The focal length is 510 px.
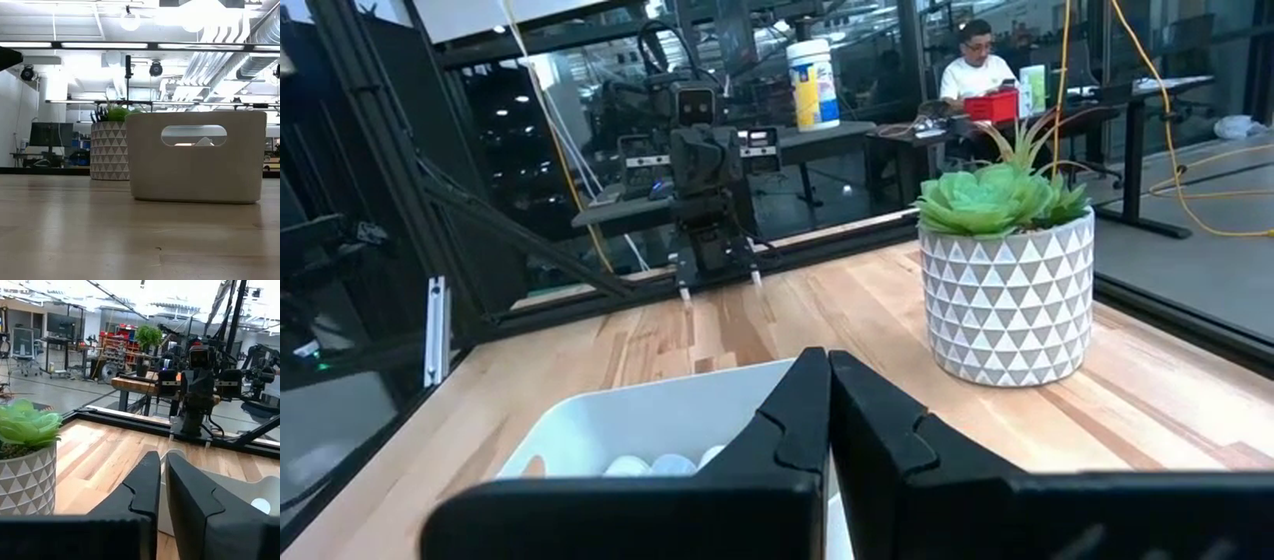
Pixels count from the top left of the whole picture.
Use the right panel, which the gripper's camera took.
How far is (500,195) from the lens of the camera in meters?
3.49

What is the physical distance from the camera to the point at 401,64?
266.0 cm

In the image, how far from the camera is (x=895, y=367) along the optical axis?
1.525ft

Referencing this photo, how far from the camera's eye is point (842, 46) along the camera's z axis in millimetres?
3324

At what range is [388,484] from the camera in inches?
17.39

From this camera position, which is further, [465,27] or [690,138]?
[465,27]

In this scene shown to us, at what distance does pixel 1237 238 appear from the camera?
267.3 cm

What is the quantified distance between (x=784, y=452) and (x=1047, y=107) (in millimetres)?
3344

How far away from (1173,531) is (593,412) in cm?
36.6

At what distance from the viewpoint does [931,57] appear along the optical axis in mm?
3361

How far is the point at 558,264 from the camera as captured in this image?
0.75 m

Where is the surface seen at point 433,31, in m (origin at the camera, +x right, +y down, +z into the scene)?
(-2.269, -1.610, 3.208)

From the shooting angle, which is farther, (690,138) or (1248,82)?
(1248,82)

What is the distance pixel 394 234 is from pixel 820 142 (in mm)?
864

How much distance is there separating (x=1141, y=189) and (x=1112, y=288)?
3.82 m

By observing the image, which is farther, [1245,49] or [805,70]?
[1245,49]

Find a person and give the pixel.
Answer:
(974,70)

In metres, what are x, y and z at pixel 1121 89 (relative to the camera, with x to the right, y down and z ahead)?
(1.995, -1.128, 2.926)
